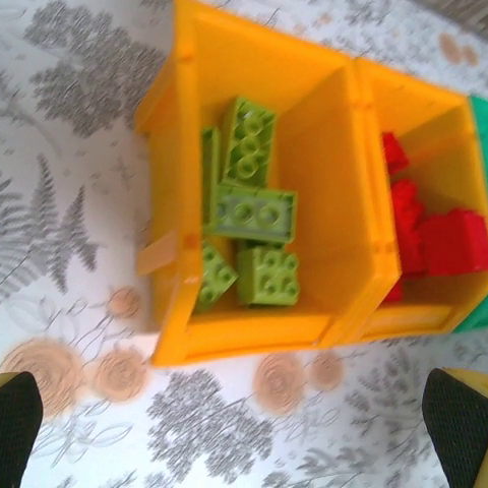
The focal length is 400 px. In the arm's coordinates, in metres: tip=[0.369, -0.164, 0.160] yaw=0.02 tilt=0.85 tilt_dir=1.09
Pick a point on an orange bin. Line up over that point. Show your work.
Orange bin: pixel (225, 56)
Going straight down, the gripper lands at: (103, 370)
Gap right in the image ≈ 0.043 m
Gap up in the image ≈ 0.172 m
Image right, in the arm's axes = (cos(yaw), sin(yaw)) = (cos(0.02), sin(0.02)) = (1.000, 0.020)
Image up, in the arm's axes = (-sin(yaw), cos(yaw)) = (-0.020, 1.000)
Move = gap right × image right + gap up × image up = 0.043 × (1.000, 0.020) + 0.172 × (-0.020, 1.000) = (0.040, 0.173) m
Target = tip + move = (0.369, -0.164) + (0.040, 0.173) = (0.409, 0.009) m
Length of the move = √(0.040² + 0.173²) = 0.178 m
Lined up to begin with (within 0.02 m)? 0.178 ≥ 0.02, so no
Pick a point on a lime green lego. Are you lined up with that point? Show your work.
Lime green lego: pixel (267, 282)
Going straight down, the gripper lands at: (103, 370)
Gap right in the image ≈ 0.081 m
Gap up in the image ≈ 0.047 m
Image right, in the arm's axes = (cos(yaw), sin(yaw)) = (cos(0.02), sin(0.02)) = (1.000, 0.020)
Image up, in the arm's axes = (-sin(yaw), cos(yaw)) = (-0.020, 1.000)
Move = gap right × image right + gap up × image up = 0.081 × (1.000, 0.020) + 0.047 × (-0.020, 1.000) = (0.080, 0.049) m
Target = tip + move = (0.369, -0.164) + (0.080, 0.049) = (0.449, -0.115) m
Length of the move = √(0.080² + 0.049²) = 0.094 m
Lined up (within 0.02 m)? 0.094 ≥ 0.02, so no
